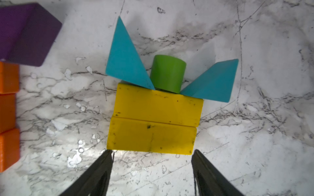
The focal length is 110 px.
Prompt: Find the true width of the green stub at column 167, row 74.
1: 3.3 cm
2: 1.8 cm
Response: 1

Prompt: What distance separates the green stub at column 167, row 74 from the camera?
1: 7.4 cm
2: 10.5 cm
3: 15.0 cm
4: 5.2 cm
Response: 2

